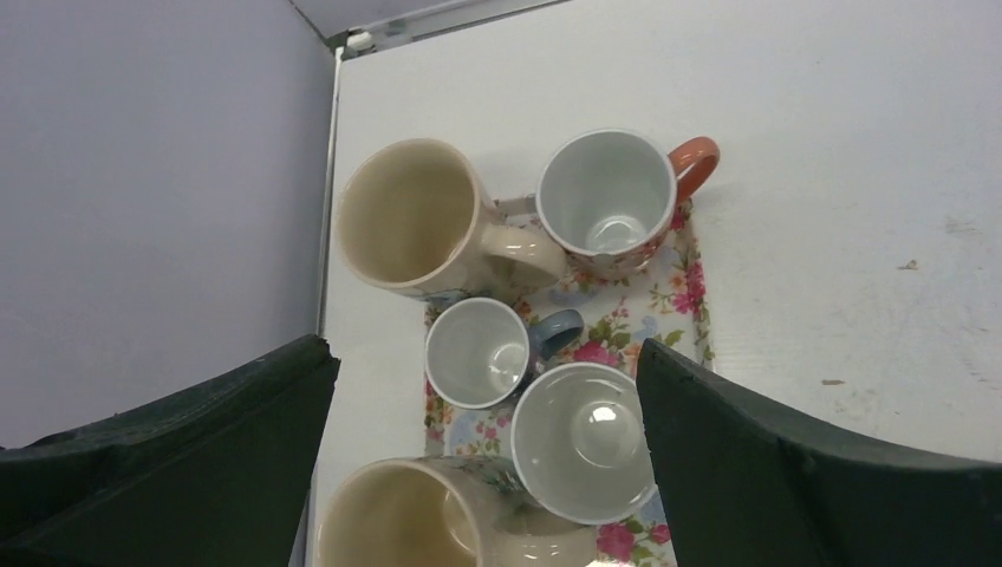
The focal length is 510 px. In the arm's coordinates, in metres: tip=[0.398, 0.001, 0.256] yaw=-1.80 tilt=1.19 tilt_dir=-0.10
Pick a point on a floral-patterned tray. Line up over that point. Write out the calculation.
Floral-patterned tray: pixel (649, 306)
Going straight down, the gripper lands at: (586, 400)
Error right in the picture ≈ 0.044 m
Error up in the picture ≈ 0.070 m
Picture right, in the arm's axes = (cos(yaw), sin(yaw)) = (cos(-1.80), sin(-1.80)) = (-0.227, -0.974)
Picture up, in the arm's axes = (-sin(yaw), cos(yaw)) = (0.974, -0.227)
Move = error right × picture right + error up × picture up = 0.044 × (-0.227, -0.974) + 0.070 × (0.974, -0.227) = (0.058, -0.059) m
Target = tip + move = (0.398, 0.001) + (0.058, -0.059) = (0.456, -0.058) m
Distance to move = √(0.058² + (-0.059)²) = 0.083 m
Lined up before the move (within 0.02 m)? 0.083 ≥ 0.02, so no
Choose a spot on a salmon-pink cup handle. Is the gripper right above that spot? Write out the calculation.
Salmon-pink cup handle: pixel (697, 154)
Going straight down, the gripper lands at: (586, 400)
Error right in the picture ≈ 0.080 m
Error up in the picture ≈ 0.140 m
Picture right, in the arm's axes = (cos(yaw), sin(yaw)) = (cos(-1.80), sin(-1.80)) = (-0.227, -0.974)
Picture up, in the arm's axes = (-sin(yaw), cos(yaw)) = (0.974, -0.227)
Move = error right × picture right + error up × picture up = 0.080 × (-0.227, -0.974) + 0.140 × (0.974, -0.227) = (0.118, -0.110) m
Target = tip + move = (0.398, 0.001) + (0.118, -0.110) = (0.516, -0.109) m
Distance to move = √(0.118² + (-0.110)²) = 0.161 m
Lined up (within 0.02 m)? 0.161 ≥ 0.02, so no
